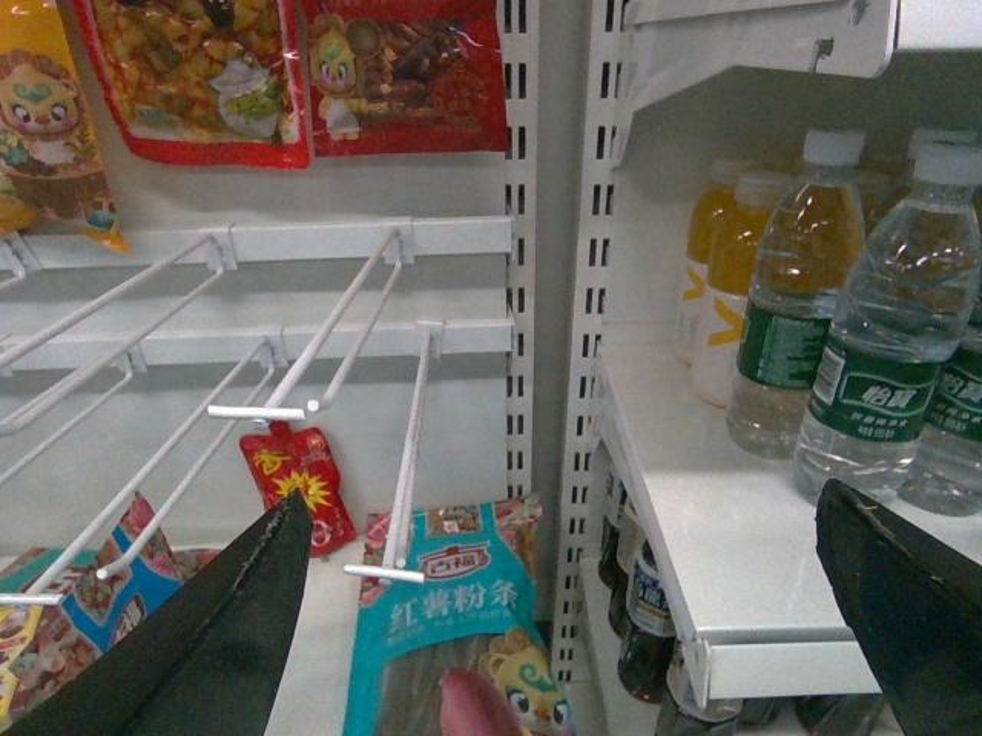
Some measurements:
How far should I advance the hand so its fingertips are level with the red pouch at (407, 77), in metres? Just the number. 0.406
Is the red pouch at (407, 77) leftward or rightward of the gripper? left
